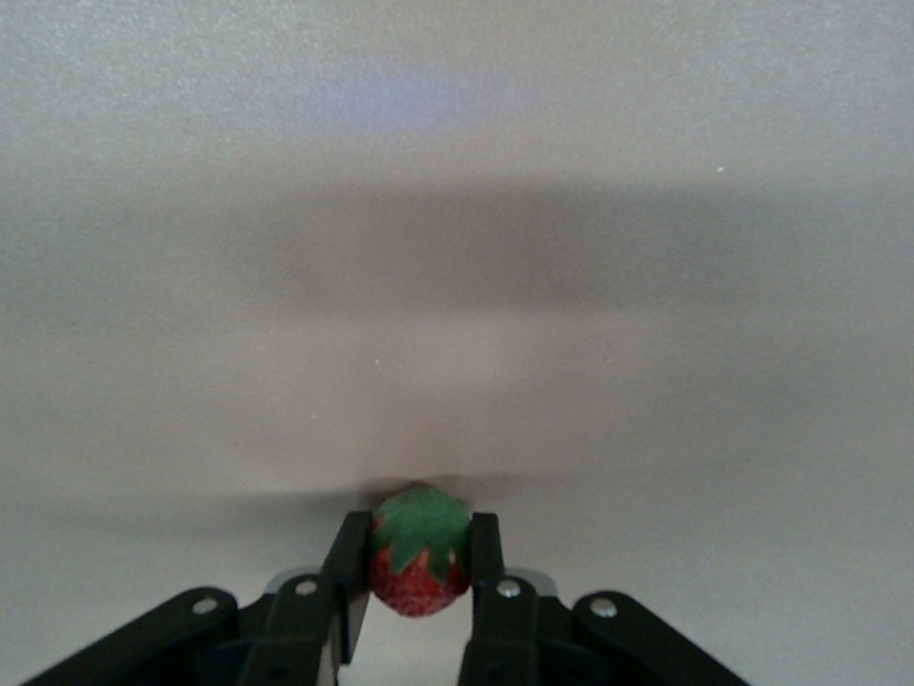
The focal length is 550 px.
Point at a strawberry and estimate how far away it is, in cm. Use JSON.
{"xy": [420, 528], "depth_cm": 14.2}
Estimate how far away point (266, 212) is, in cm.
13.1
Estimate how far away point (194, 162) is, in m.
0.126
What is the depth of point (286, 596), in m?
0.115
